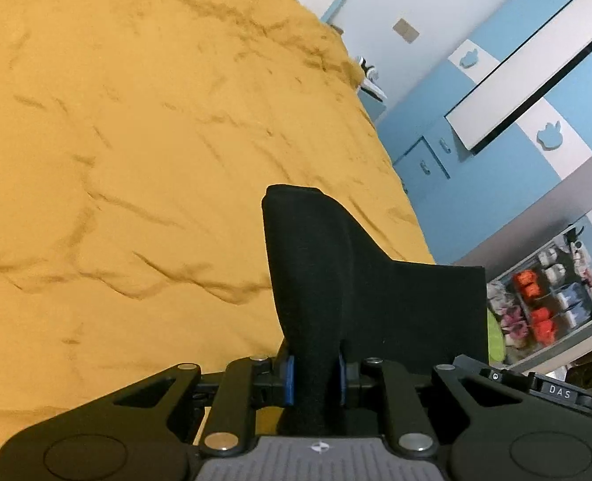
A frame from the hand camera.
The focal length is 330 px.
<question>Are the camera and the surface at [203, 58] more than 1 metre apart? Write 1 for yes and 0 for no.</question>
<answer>0</answer>
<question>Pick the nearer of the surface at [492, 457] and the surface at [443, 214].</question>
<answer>The surface at [492, 457].</answer>
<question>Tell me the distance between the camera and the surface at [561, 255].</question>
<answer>1.232 metres.</answer>
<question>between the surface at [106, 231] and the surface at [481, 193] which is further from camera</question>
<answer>The surface at [481, 193].</answer>
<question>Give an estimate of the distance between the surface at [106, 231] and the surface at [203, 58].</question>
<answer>0.541 metres.</answer>
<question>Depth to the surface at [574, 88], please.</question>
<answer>0.997 metres.</answer>
